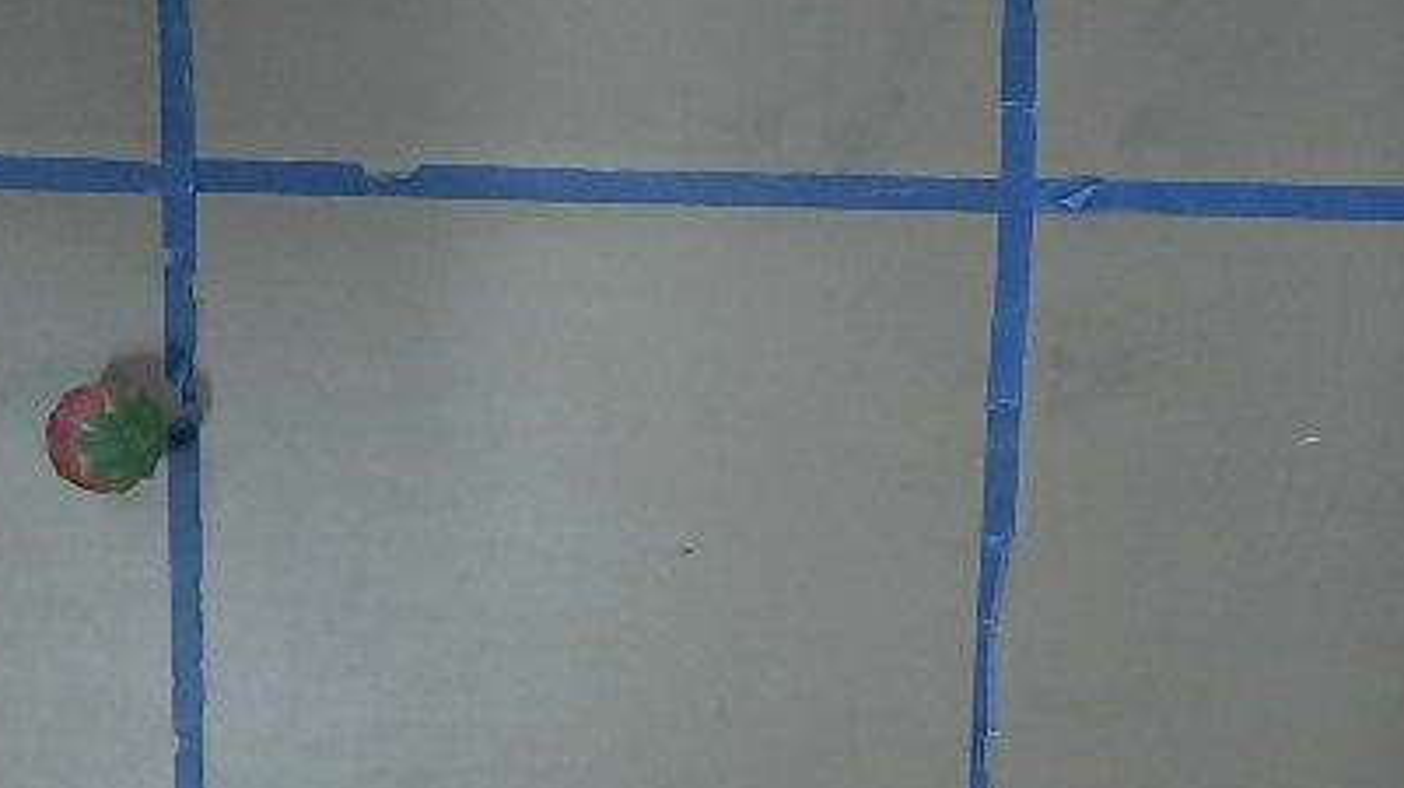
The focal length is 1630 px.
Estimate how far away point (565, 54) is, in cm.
46.5
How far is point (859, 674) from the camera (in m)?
0.486
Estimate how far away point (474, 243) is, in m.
0.473
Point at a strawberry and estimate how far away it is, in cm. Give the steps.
Position in the image: (106, 429)
Edges: (106, 383), (106, 492)
Apparent size = 492 − 383 = 109 px
True size ≈ 3.0 cm
Depth = focal length × true size ÷ apparent size = 1630 × 3.0 ÷ 109 = 44.9 cm
